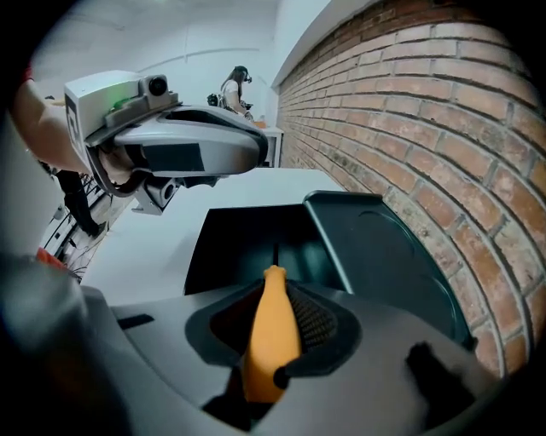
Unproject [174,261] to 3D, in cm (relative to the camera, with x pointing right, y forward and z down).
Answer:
(-16.7, 17.9, 7.4)

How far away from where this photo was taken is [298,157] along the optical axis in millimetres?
1031

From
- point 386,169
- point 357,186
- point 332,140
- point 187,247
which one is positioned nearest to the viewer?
point 187,247

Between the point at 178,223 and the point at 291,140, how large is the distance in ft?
4.323

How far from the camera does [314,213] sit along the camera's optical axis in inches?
5.75

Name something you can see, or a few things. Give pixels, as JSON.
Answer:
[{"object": "screwdriver", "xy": [273, 334]}, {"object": "open black container", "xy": [248, 247]}]

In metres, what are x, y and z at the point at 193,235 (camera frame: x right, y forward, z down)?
(-0.154, 0.222, 0.034)

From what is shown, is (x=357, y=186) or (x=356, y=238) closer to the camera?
(x=356, y=238)

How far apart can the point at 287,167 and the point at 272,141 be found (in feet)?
2.230

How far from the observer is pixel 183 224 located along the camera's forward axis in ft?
0.786

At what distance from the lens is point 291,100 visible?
107.1cm

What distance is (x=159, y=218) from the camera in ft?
0.809

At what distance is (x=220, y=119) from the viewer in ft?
0.267

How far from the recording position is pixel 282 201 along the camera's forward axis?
1.013 feet

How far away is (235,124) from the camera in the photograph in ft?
0.249

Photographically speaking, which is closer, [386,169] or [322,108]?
[386,169]

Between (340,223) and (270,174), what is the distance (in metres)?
0.318

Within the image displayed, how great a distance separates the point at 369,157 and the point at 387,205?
26.7 centimetres
